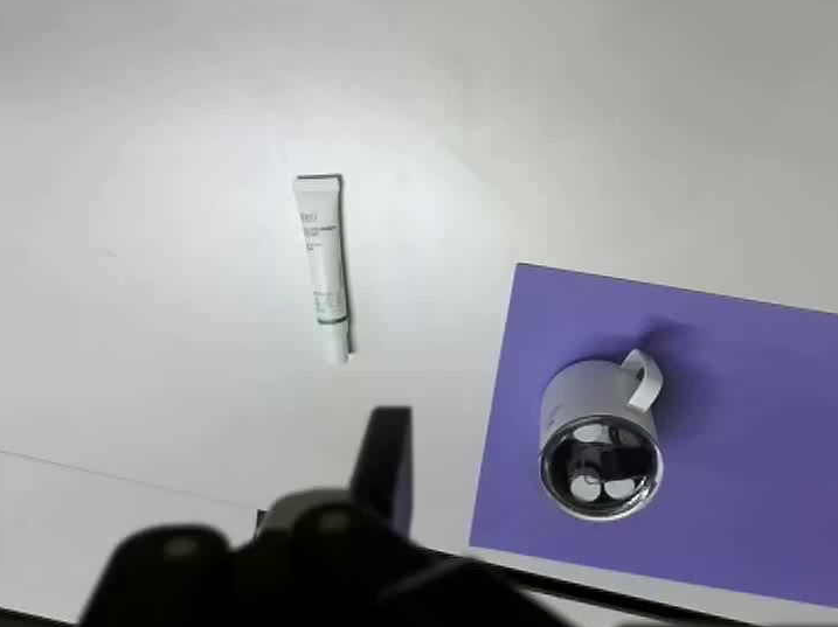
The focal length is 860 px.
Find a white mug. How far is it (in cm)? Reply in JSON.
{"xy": [598, 432], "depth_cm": 59.4}
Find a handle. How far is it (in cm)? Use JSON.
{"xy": [639, 362], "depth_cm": 62.2}
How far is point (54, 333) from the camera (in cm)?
69.5
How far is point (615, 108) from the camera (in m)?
0.593
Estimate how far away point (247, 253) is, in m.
0.656
